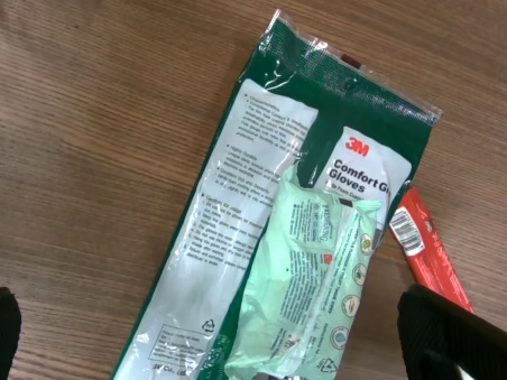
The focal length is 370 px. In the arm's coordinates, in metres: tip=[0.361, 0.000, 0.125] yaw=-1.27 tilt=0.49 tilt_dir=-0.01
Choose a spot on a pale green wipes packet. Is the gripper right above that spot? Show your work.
Pale green wipes packet: pixel (306, 277)
Spot straight below the gripper: (174, 237)
Offset right in the picture ~ 0.071 m
Offset up in the picture ~ -0.019 m
Picture right, in the arm's axes = (cos(yaw), sin(yaw)) = (cos(-1.27), sin(-1.27)) = (0.296, -0.955)
Picture up, in the arm's axes = (-sin(yaw), cos(yaw)) = (0.955, 0.296)
Move = offset right * picture right + offset up * picture up = 0.071 * (0.296, -0.955) + (-0.019) * (0.955, 0.296) = (0.003, -0.073) m
Target = tip + move = (0.361, 0.000) + (0.003, -0.073) = (0.364, -0.073) m
Distance to move = sqrt(0.003**2 + (-0.073)**2) = 0.073 m
Lined up (within 0.02 m)? 0.073 >= 0.02, so no
